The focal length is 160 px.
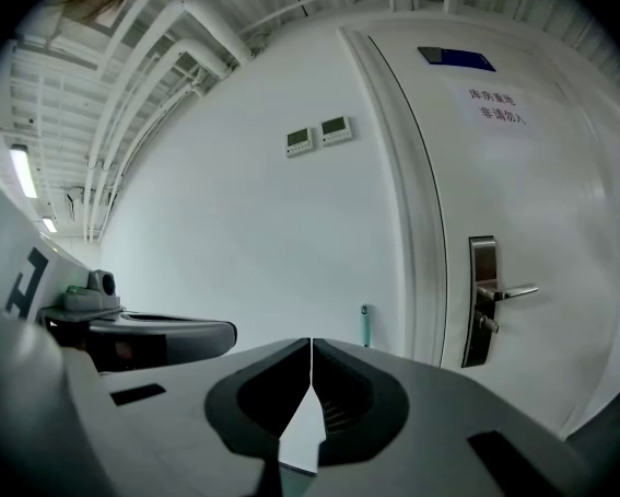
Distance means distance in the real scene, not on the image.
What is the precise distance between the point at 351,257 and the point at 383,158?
0.27m

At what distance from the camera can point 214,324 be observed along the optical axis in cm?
9.9

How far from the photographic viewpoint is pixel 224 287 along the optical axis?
578 millimetres

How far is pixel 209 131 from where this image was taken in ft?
2.17

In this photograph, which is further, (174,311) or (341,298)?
(174,311)

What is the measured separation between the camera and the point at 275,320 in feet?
1.60

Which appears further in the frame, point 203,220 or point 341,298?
point 203,220

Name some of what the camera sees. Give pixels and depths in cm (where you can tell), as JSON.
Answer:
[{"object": "blue sign", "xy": [457, 58]}, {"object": "steel lever handle", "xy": [496, 295]}, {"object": "white door", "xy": [546, 168]}, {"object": "white wall", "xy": [219, 189], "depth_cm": 60.3}]

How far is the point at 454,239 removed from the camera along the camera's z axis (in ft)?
1.03

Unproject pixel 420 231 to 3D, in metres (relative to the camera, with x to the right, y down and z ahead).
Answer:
(0.252, -0.040, 0.333)

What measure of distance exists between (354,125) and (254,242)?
474 millimetres

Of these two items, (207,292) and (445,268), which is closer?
(445,268)

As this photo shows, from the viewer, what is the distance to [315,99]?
1.491 ft

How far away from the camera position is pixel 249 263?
0.53 metres

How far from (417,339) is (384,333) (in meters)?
0.08

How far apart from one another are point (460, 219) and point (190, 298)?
1.05 meters

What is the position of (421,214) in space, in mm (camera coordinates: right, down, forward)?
(258, -82, 334)

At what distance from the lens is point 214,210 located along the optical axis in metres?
0.61
